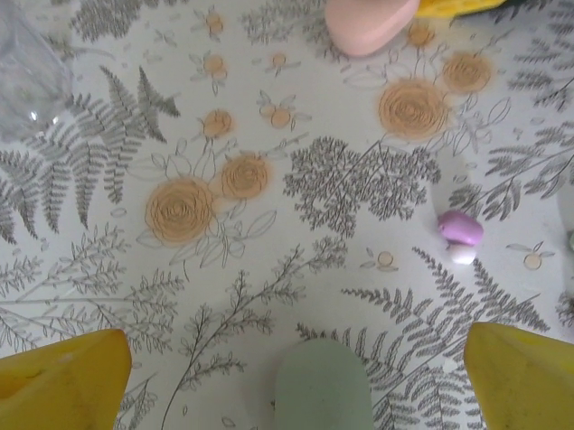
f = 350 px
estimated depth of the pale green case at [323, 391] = 14.5 cm.
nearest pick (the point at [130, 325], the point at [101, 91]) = The point at [130, 325].
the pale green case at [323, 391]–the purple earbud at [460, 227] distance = 10.0 cm.
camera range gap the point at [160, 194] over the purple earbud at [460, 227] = 3.5 cm.
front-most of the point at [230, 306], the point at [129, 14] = The point at [230, 306].
